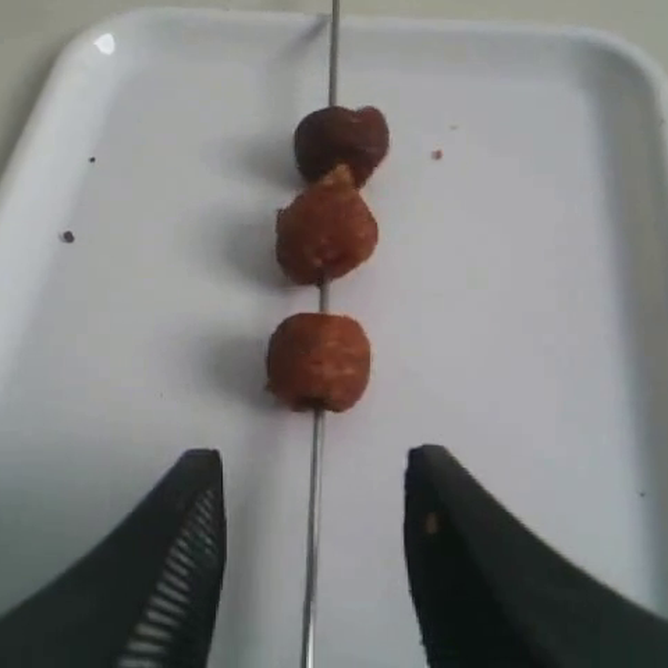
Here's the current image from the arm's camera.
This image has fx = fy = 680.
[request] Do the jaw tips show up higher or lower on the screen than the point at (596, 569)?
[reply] Higher.
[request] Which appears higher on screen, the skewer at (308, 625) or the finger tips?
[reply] The finger tips.
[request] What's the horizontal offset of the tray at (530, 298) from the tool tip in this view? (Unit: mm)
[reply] Right by 59 mm.
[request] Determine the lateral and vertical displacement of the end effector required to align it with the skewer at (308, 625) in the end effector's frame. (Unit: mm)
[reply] Left by 2 mm, then down by 38 mm.
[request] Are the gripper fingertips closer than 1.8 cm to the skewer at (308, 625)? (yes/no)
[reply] No.
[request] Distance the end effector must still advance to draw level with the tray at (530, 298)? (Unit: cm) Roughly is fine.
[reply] About 7 cm.
